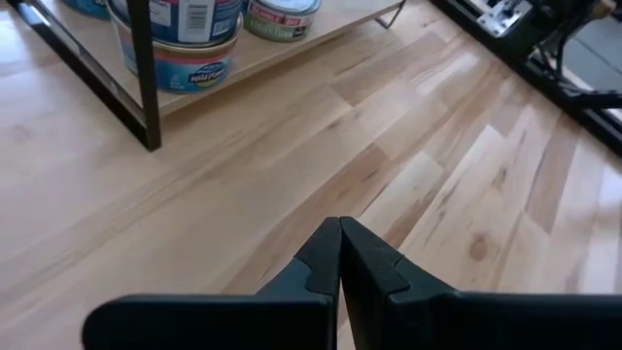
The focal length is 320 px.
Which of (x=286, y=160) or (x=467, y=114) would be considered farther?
(x=467, y=114)

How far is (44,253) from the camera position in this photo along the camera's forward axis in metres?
0.193

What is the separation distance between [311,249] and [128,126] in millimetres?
237

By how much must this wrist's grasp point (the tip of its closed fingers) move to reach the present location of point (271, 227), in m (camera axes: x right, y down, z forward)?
(-0.043, 0.021, 0.143)

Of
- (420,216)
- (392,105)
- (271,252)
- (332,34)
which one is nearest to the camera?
(271,252)

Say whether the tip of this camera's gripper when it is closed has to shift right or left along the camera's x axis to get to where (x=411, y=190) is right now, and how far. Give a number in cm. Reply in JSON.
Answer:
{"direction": "right", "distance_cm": 9.2}

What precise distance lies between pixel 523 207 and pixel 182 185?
0.378m

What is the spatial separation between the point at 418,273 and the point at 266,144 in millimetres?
242

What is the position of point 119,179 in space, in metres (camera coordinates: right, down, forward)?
(-0.143, 0.001, 0.231)

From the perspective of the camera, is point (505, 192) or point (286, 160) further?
point (505, 192)

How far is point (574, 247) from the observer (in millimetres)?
368

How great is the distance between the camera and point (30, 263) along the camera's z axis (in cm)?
18.8

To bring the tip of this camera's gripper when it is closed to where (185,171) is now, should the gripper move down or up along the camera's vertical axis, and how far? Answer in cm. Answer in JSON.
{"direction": "up", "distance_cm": 2.4}

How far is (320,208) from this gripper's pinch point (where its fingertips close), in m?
0.169

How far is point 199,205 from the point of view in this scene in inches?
9.54

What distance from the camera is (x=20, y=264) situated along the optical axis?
18.7 centimetres

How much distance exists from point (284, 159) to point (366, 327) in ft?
0.746

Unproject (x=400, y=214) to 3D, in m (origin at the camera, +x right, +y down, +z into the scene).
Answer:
(0.085, 0.035, 0.305)

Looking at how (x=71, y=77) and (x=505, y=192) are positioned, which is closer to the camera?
(x=71, y=77)

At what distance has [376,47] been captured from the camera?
446 mm

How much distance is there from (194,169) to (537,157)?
0.456m

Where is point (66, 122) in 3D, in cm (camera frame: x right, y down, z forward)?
(-19.0, -4.3, 24.0)

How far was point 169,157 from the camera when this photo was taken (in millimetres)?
254

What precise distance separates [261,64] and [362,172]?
139mm

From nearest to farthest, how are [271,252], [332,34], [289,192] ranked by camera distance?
[271,252] → [289,192] → [332,34]

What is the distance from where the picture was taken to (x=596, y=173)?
0.474 m

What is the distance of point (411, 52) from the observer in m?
0.471
